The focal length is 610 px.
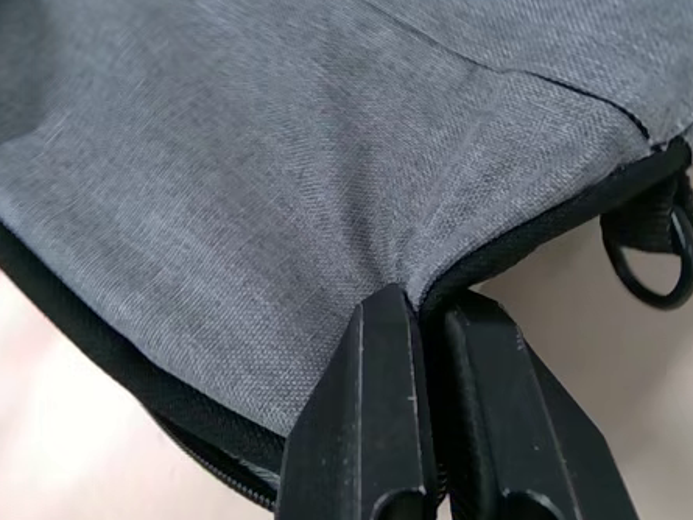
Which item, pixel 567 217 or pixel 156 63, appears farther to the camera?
pixel 156 63

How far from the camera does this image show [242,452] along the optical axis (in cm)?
9.9

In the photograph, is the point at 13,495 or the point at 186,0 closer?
the point at 186,0

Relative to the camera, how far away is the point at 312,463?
0.204ft

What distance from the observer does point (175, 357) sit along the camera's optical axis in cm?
10.9

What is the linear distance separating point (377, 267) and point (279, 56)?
2.06 inches

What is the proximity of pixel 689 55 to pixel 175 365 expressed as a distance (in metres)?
0.099

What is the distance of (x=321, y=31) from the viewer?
125 millimetres

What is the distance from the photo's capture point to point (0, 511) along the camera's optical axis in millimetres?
223

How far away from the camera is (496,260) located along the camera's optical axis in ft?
0.273

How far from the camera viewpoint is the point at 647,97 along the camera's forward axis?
0.091m

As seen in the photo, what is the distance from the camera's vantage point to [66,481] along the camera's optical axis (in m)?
0.209

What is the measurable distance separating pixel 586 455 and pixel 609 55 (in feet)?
0.214

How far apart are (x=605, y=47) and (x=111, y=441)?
18.7cm

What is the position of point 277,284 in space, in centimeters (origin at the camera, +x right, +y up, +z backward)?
(-1.2, -0.4, -10.7)

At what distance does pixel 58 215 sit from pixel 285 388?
0.211 feet

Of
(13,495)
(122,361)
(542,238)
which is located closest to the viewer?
(542,238)

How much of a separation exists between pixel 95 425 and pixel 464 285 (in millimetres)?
173

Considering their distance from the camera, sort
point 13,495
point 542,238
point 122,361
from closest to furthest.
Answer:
point 542,238, point 122,361, point 13,495

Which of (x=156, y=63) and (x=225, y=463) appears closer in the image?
(x=225, y=463)

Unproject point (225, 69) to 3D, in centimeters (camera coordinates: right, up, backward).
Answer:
(-2.5, 4.0, -12.8)

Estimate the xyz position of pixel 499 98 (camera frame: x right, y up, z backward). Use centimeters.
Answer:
(2.6, 2.7, -10.2)

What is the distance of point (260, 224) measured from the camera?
0.371ft
